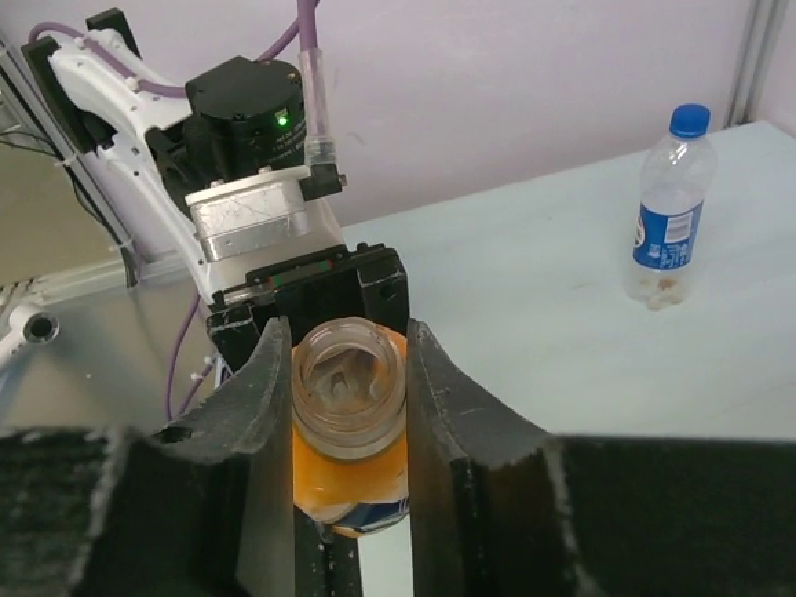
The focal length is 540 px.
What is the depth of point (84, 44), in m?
0.45
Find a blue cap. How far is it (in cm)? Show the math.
Location: (690, 120)
Edges: (689, 104), (689, 138)
Size in the image = 138 - 104 = 34 px
Physical size: about 3.1 cm
Depth = focal length * physical size / size in the image = 540 * 3.1 / 34 = 49.2 cm
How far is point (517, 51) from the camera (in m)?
0.78
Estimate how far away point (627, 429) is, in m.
0.52
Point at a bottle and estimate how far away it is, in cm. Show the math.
Location: (678, 170)
Edges: (642, 200), (701, 212)
Size in the image = sqrt((701 - 642)^2 + (212 - 200)^2) = 60 px
Physical size: about 5.7 cm
Depth = focal length * physical size / size in the image = 540 * 5.7 / 60 = 51.3 cm
